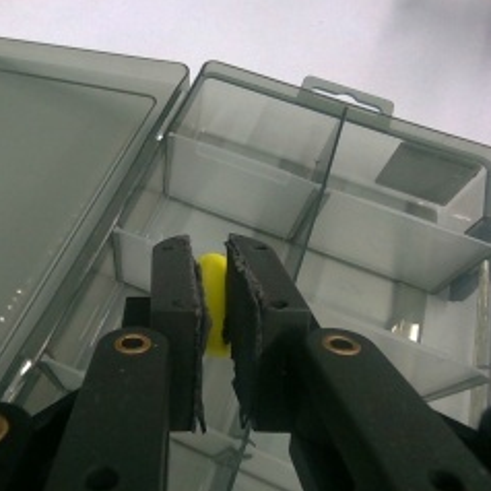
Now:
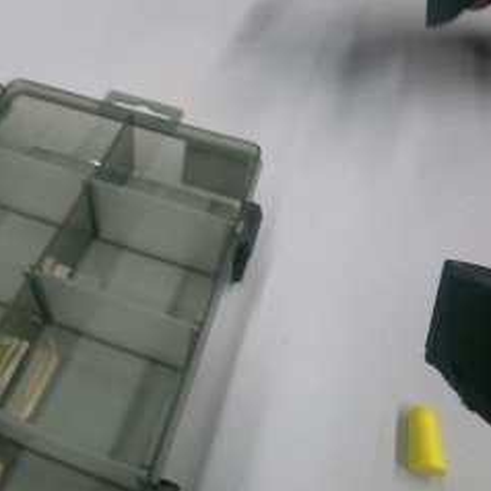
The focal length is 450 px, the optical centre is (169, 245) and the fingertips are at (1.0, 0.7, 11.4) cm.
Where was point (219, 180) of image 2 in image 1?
[426, 182]
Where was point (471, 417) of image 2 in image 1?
out of view
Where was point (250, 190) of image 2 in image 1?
out of view
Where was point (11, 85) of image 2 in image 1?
[202, 68]
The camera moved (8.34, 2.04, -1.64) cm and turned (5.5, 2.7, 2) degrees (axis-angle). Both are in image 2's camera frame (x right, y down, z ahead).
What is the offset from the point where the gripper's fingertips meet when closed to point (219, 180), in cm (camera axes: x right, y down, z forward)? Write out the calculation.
Same point in image 1: (426, 182)
Lens distortion: small
Corrected for the turn = (426, 182) rotated by (-5.5, -2.7, -2) degrees = (395, 218)
Disparity in x = 395 − 219 = 176 px
Pixels from centre = 395 − 169 = 226 px
Depth = (focal length × move right − pixels from centre × move ahead) / disparity = (450 × 8.34 − 226 × (-1.64)) / 176 = (3753 − (-370.64)) / 176 = 4123.64 / 176 = 23.4 cm
Right of the camera = (x − centre x) × depth / focal length = (219 − 169) × 23.4 / 450 = 2.6 cm
Down from the camera = (y − centre y) × depth / focal length = (180 − 245) × 23.4 / 450 = -3.4 cm
Offset = (right, down, depth) − fingertips = (2.6, -3.4, 23.4) − (1.0, 0.7, 11.4) = (1.6, -4.1, 12.0) cm
Between the fingers? no
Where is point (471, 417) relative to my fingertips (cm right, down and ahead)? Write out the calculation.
Same point in image 1: out of view, so can't triangulate
Depth ≈ 18.5 cm
Right of the camera ≈ 12.6 cm
Down from the camera ≈ 7.2 cm
Offset = (right, down, depth) − fingertips = (12.6, 7.2, 18.5) − (1.0, 0.7, 11.4) = (11.6, 6.5, 7.1) cm
Between the fingers? no
